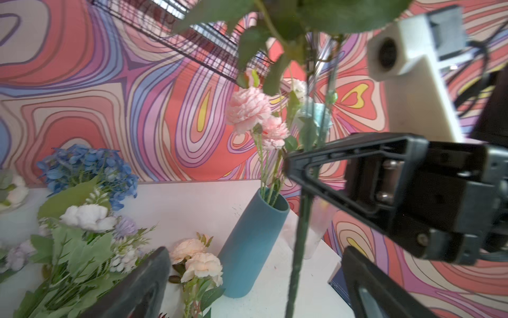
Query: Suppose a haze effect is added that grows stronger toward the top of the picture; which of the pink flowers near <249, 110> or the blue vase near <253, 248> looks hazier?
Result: The pink flowers.
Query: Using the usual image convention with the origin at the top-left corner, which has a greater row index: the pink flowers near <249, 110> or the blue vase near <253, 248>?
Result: The blue vase.
